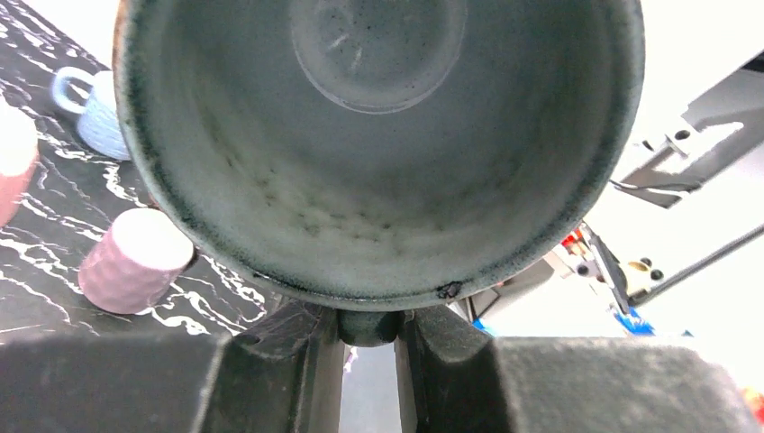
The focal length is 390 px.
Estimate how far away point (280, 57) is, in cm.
11.4
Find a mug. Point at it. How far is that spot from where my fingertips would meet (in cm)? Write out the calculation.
Where the fingertips would meet: at (368, 266), depth ≈ 14.9 cm
Mug: at (99, 131), depth ≈ 52.1 cm
Ahead = object depth - fingertip depth = 52.1 - 14.9 = 37.2 cm
Right of the fingertips ≈ -37.0 cm
Down from the fingertips ≈ -13.8 cm
Straight-line distance = sqrt(ahead^2 + right^2 + down^2) = sqrt(37.2^2 + (-37.0)^2 + (-13.8)^2) = 54.3 cm
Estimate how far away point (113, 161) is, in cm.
54.8
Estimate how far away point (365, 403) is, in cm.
60.8
